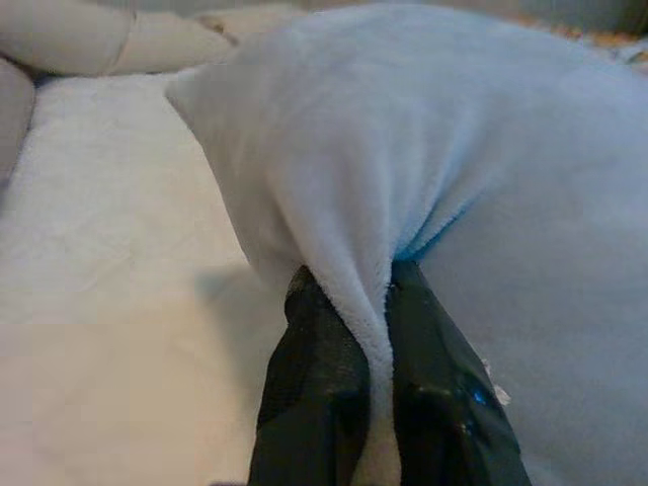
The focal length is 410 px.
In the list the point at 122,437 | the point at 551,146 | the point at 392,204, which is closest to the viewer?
the point at 392,204

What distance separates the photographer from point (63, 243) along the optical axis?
0.445 m

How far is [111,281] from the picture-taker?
1.311 feet

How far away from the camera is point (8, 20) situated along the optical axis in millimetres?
795

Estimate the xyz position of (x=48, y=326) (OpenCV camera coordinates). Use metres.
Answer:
(-0.244, 0.073, 0.353)

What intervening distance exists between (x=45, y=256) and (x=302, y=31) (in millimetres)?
402

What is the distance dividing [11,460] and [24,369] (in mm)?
75

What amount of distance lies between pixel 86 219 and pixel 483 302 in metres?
0.508

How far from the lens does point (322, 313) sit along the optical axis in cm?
6.8

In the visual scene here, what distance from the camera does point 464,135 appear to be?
0.343 feet

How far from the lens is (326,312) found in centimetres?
6.8

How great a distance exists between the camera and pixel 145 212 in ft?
1.629

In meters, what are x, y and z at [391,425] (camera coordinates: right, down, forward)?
(0.010, 0.029, 0.065)

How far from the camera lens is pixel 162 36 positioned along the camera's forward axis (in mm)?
902

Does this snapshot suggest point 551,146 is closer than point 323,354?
No

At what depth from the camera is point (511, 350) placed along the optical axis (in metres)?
0.084

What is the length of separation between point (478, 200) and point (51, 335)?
1.237ft

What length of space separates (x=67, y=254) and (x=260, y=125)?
0.393 meters

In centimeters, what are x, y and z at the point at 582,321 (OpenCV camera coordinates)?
(5.1, 1.6, 8.3)

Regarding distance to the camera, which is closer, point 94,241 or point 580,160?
point 580,160

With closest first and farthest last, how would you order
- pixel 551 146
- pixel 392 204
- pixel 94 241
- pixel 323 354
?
1. pixel 323 354
2. pixel 392 204
3. pixel 551 146
4. pixel 94 241

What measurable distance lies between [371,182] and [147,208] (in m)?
0.482
